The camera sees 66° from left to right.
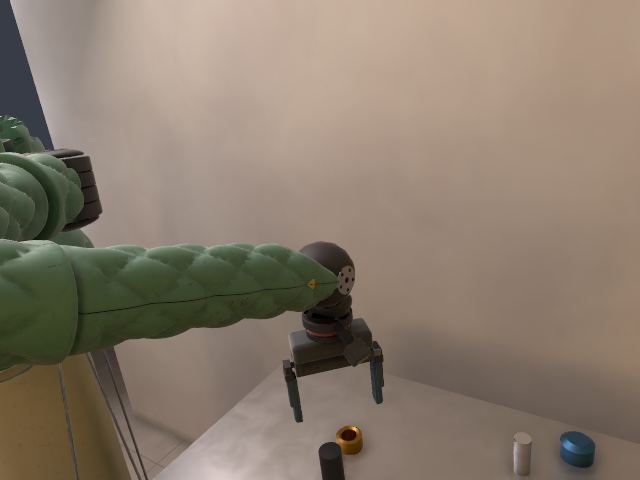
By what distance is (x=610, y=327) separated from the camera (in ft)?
3.173

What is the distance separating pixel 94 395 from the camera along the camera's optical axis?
3.736ft

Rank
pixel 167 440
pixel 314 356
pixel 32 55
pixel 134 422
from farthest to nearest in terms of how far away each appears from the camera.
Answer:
1. pixel 134 422
2. pixel 167 440
3. pixel 32 55
4. pixel 314 356

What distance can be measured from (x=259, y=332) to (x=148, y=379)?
31.82 inches

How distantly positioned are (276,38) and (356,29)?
21.6 cm

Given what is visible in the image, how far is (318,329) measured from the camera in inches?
25.34

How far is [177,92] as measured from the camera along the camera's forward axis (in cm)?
139.9

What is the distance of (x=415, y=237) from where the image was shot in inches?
44.79

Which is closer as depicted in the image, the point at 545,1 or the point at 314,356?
the point at 314,356

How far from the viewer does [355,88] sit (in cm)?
108.9

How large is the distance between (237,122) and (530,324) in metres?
0.877

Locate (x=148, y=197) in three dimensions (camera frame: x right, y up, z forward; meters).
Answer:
(-0.576, 0.143, 1.647)

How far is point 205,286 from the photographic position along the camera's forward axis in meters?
0.457

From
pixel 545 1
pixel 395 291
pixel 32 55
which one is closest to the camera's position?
pixel 545 1

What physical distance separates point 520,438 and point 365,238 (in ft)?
2.094

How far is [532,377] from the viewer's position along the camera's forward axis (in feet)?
3.603

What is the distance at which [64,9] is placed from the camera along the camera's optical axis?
1546mm

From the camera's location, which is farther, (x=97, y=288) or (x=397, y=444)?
(x=397, y=444)

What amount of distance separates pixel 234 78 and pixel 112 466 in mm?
1013

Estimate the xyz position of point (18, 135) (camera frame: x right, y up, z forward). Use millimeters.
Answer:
(-557, 193, 906)

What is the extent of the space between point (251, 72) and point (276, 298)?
2.815 feet

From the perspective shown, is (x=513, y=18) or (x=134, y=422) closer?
(x=513, y=18)

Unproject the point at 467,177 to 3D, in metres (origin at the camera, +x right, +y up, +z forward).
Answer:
(0.307, 0.130, 1.020)
